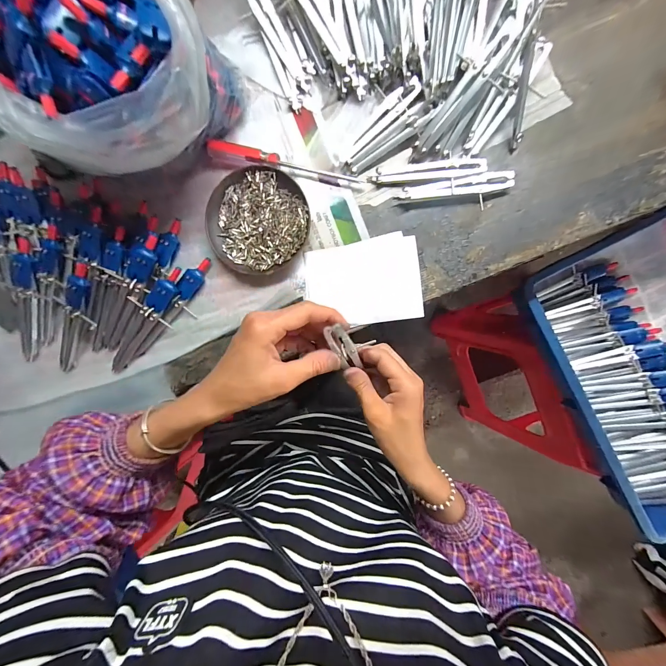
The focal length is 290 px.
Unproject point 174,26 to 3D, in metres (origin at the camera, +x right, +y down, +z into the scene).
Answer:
(-0.120, -0.232, 0.231)

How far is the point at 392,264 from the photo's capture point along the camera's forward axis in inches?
13.65

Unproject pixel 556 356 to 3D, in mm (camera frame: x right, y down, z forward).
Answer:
(320, 34, 417)

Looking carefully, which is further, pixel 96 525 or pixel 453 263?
pixel 453 263

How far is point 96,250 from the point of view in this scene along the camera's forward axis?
1.107ft

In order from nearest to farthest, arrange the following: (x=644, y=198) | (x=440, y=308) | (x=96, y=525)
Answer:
(x=96, y=525), (x=644, y=198), (x=440, y=308)

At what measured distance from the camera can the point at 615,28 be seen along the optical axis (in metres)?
0.302

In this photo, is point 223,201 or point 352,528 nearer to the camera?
point 352,528

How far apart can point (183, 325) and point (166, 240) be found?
100mm

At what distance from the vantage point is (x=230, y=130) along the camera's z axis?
34.4cm

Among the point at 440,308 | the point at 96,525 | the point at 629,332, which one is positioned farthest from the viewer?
the point at 440,308

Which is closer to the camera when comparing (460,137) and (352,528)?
(352,528)

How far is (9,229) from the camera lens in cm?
34.0

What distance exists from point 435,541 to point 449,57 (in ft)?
1.638

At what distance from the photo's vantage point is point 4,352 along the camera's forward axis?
0.380 meters

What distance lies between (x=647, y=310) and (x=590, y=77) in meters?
0.354

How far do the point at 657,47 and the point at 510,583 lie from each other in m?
0.564

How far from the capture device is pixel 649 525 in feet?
1.353

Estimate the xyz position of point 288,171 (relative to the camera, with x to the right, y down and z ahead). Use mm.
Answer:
(-50, -185, 345)

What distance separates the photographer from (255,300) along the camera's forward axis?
0.356m

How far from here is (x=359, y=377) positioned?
288mm

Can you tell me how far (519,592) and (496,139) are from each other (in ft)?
1.530

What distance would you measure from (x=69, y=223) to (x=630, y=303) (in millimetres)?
773
